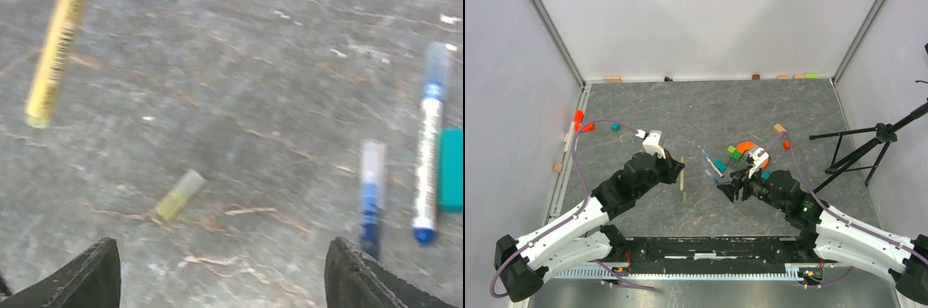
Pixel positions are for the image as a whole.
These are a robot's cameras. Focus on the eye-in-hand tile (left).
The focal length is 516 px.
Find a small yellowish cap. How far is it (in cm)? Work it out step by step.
Pixel: (180, 194)
Edges: (161, 216), (199, 174)
Apparent size = √((199 - 161)² + (216 - 174)²) = 57 px
Physical size ≈ 3.9 cm
Depth = focal length × physical size / apparent size = 516 × 3.9 / 57 = 35.3 cm
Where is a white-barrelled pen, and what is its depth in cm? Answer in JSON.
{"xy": [430, 152], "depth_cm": 30.6}
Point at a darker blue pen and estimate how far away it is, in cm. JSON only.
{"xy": [371, 194], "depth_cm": 31.0}
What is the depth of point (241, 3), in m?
0.415
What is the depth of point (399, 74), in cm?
34.5
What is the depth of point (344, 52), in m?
0.365
